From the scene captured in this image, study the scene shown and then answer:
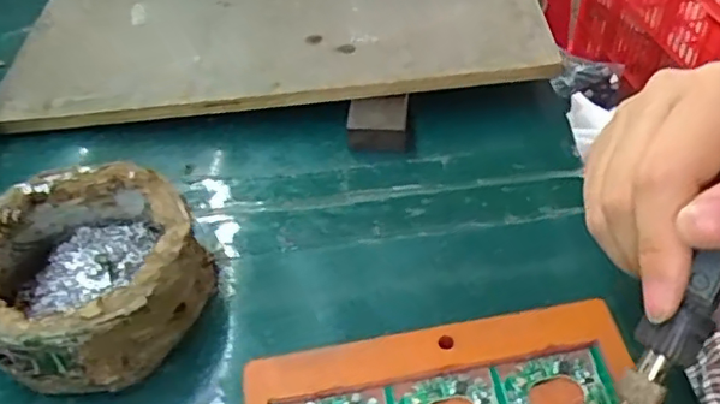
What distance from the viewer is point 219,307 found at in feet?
0.96

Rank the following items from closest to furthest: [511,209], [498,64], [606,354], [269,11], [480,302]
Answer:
[606,354]
[480,302]
[511,209]
[498,64]
[269,11]

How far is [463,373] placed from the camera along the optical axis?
0.823 feet

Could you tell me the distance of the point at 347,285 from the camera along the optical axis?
0.966ft

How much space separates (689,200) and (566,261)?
118mm

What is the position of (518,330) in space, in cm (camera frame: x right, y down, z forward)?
(6.1, 4.9, 25.8)

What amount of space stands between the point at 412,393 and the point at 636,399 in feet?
0.27

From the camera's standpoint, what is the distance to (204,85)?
0.37 metres

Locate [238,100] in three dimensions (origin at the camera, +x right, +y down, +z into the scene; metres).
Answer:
(-0.062, -0.052, 0.358)

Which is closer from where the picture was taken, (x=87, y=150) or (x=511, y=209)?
(x=511, y=209)

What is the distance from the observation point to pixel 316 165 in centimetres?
34.8

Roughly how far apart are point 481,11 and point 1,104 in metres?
0.26

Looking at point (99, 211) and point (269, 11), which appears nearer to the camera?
point (99, 211)

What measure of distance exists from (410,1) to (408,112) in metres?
0.09

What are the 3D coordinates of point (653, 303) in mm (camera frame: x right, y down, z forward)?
(84, 29, 189)

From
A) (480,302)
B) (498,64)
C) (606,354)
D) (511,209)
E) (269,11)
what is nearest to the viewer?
(606,354)

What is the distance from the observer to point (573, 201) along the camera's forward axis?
12.51 inches

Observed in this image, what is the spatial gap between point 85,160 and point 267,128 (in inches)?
3.55

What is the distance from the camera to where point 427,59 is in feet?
1.19

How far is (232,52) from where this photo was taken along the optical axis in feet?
1.25

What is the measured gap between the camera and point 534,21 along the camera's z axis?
373 millimetres

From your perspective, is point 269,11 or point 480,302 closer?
point 480,302

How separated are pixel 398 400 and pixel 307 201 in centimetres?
11.6
